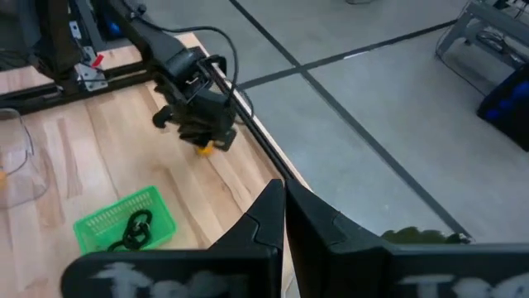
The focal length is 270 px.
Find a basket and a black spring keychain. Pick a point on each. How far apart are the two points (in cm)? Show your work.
Basket: at (100, 228), depth: about 51.2 cm
Black spring keychain: at (136, 232), depth: about 52.1 cm
Gap in the image plane: about 6.7 cm
Depth gap = 52.1 - 51.2 = 0.9 cm
Distance = sqrt(gap in the image plane^2 + depth gap^2) = sqrt(6.7^2 + 0.9^2) = 6.8 cm
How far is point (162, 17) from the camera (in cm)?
238.2
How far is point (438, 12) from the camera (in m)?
3.17
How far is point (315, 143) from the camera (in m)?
1.79
